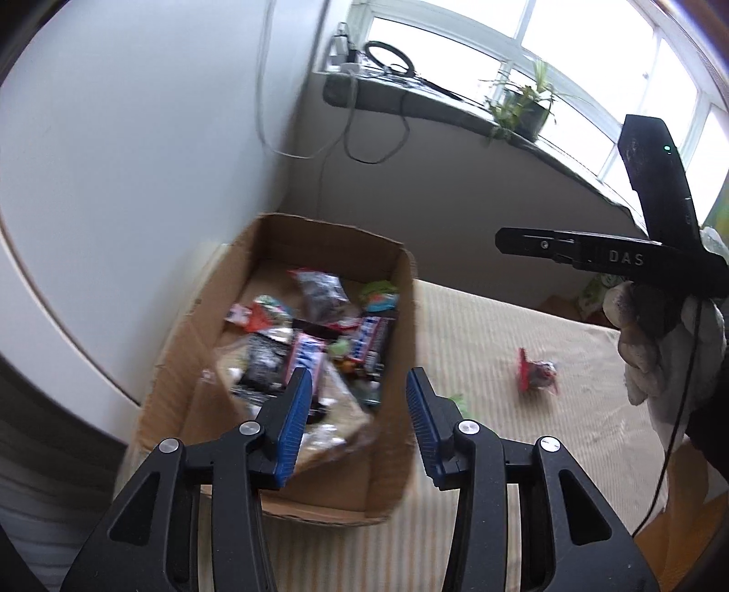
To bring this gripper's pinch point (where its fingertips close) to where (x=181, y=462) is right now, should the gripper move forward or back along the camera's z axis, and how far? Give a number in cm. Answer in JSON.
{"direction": "back", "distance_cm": 7.2}

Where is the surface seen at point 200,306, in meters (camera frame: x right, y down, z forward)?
(-0.125, 0.003, 0.195)

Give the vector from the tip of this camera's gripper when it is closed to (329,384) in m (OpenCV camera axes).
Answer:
(-0.021, 0.025, 0.070)

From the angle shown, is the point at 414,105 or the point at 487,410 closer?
the point at 487,410

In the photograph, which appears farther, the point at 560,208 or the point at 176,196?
the point at 560,208

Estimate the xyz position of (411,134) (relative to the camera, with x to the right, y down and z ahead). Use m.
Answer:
(0.119, -0.380, 0.539)

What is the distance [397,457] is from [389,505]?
36mm

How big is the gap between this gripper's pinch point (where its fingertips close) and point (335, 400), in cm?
7.3

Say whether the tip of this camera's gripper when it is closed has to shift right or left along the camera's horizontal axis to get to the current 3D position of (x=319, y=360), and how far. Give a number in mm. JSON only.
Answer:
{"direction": "left", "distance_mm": 27}

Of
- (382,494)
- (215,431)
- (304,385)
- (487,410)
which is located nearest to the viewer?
(304,385)

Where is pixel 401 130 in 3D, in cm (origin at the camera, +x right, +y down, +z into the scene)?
(9.5, -38.7, 53.4)

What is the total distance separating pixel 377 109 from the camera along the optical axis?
0.504 metres

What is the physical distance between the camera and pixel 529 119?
48.4 centimetres

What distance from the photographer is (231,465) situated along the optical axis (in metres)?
0.060

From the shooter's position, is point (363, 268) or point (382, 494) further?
point (363, 268)

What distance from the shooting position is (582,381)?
12.10 inches

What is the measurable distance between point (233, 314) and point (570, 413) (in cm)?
42.1

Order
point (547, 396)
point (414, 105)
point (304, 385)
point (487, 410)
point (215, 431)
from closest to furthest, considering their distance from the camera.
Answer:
point (304, 385), point (215, 431), point (487, 410), point (547, 396), point (414, 105)

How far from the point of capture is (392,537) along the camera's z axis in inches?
6.26

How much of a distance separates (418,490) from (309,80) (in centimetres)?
71.0

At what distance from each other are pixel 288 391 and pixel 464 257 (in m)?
0.779

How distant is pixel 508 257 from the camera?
76.5 centimetres

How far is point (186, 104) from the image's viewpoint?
0.518 ft

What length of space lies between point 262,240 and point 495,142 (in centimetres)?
57.3

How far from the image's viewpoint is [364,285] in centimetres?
32.2

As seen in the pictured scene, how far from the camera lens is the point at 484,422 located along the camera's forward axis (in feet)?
0.797

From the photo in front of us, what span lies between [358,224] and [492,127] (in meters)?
0.429
